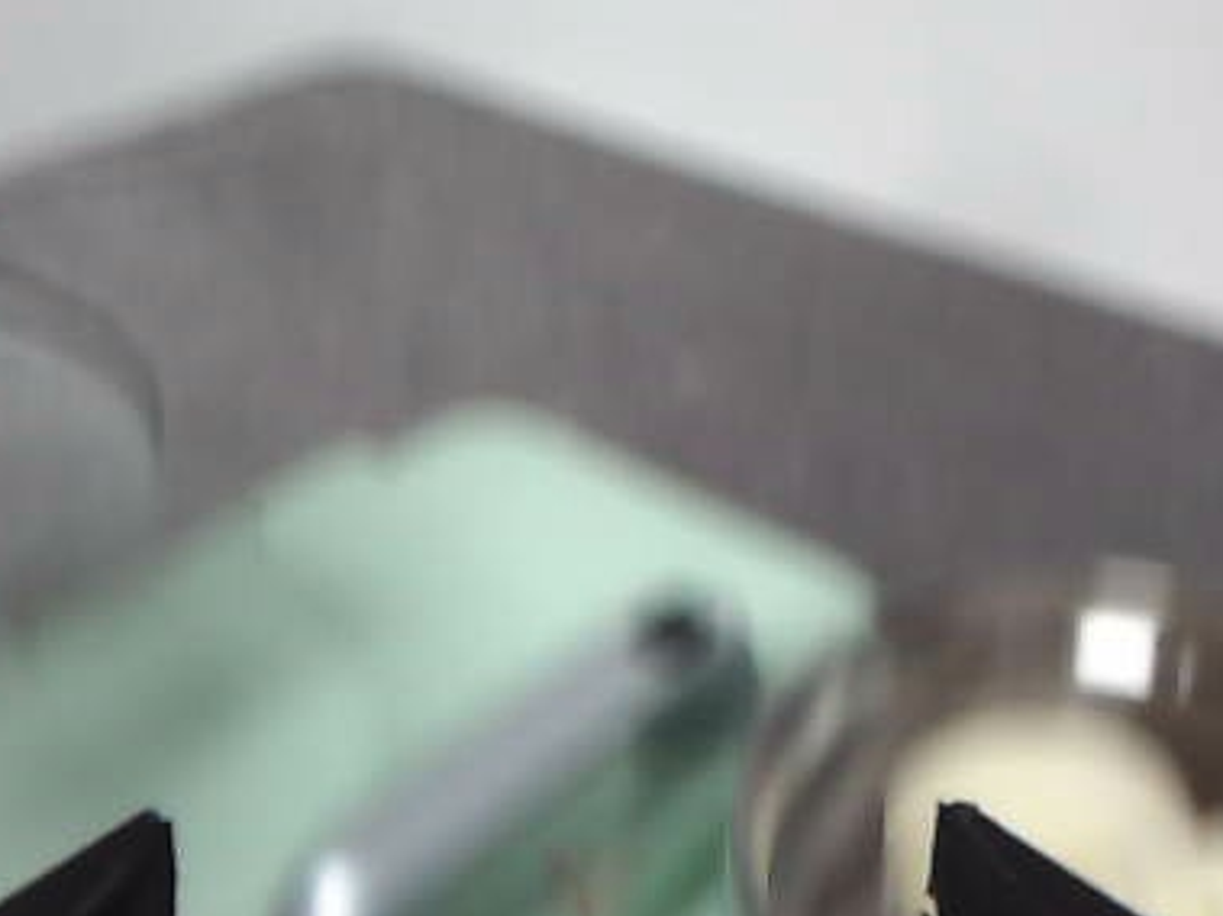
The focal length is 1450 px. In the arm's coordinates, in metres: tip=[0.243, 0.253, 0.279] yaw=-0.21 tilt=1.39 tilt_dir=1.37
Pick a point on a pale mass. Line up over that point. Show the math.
Pale mass: pixel (1124, 853)
Spot straight below the gripper: below the picture
Gap right in the picture ~ 0.099 m
Gap up in the picture ~ 0.106 m
Picture right, in the arm's axes = (cos(yaw), sin(yaw)) = (cos(-0.21), sin(-0.21)) = (0.978, -0.208)
Picture up, in the arm's axes = (-sin(yaw), cos(yaw)) = (0.208, 0.978)
Move = gap right * picture right + gap up * picture up = 0.099 * (0.978, -0.208) + 0.106 * (0.208, 0.978) = (0.119, 0.083) m
Goal = tip + move = (0.243, 0.253) + (0.119, 0.083) = (0.362, 0.336) m
Distance to move = sqrt(0.119**2 + 0.083**2) = 0.145 m
Lined up already (within 0.02 m)? 0.145 >= 0.02, so no
